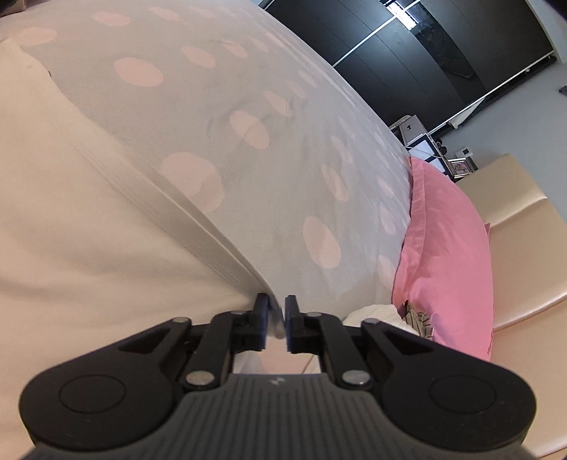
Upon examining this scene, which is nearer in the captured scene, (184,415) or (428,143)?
(184,415)

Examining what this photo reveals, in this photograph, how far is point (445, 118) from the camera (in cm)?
169.9

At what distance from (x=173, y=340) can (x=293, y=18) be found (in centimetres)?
225.3

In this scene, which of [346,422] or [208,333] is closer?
[346,422]

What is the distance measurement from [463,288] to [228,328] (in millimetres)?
558

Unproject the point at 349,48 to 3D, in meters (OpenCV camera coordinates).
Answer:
(0.527, -1.475, 1.572)

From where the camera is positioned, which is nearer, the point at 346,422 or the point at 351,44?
the point at 346,422

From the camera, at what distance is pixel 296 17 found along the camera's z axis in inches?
58.29

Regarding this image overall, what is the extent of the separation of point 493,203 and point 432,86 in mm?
1287

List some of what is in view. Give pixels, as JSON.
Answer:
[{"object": "cream garment", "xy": [89, 230]}, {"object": "dotted duvet", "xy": [248, 149]}, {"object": "pink pillow", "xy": [447, 248]}]

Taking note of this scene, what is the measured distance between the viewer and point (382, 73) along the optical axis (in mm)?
1635

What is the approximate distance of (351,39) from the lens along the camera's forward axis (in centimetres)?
151.1

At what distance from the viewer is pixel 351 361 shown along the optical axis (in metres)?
0.06

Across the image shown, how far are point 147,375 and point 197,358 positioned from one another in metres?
0.01

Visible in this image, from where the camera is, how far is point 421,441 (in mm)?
36

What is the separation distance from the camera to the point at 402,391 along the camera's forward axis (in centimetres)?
4.9

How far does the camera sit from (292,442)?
0.04 metres

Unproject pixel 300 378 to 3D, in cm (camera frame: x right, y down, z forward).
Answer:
(0.5, 3.3, 5.9)
